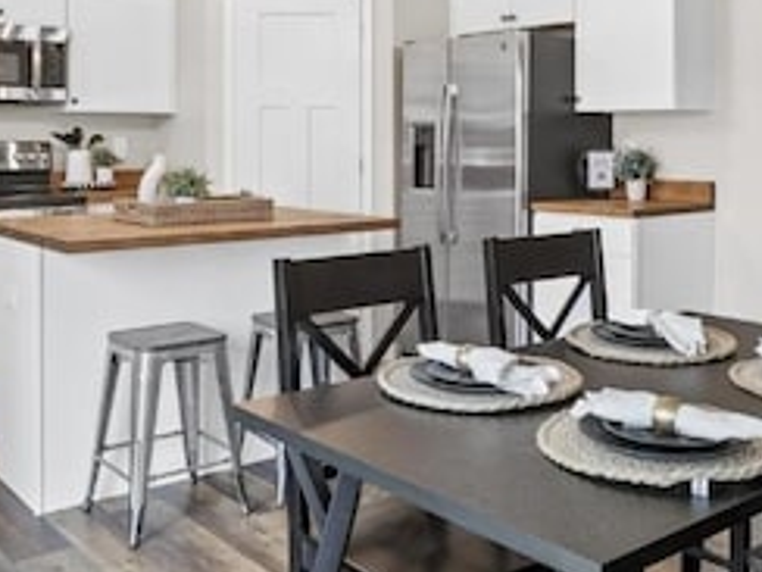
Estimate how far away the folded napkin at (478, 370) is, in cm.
178.8
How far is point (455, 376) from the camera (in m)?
1.835
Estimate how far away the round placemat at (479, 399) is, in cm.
176.4
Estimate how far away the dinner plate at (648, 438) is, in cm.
144.7
